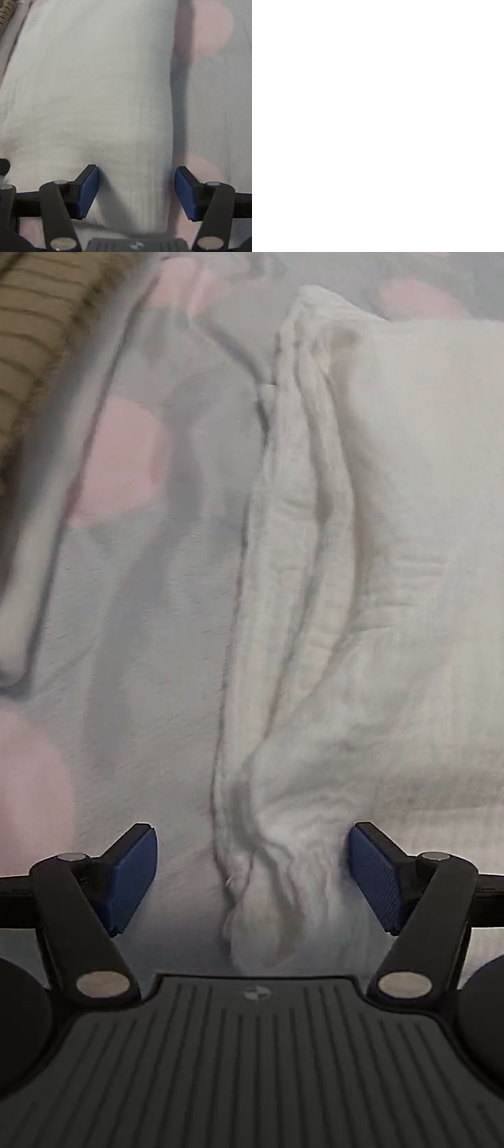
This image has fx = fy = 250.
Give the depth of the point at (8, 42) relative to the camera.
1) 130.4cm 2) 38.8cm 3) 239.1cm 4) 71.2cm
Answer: 2) 38.8cm
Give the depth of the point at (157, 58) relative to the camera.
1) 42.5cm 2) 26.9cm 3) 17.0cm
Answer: 3) 17.0cm
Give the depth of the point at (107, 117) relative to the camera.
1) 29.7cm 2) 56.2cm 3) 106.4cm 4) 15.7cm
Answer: 4) 15.7cm
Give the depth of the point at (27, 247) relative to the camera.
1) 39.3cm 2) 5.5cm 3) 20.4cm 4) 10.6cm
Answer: 2) 5.5cm
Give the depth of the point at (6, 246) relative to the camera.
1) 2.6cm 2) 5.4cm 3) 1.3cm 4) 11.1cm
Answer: 2) 5.4cm
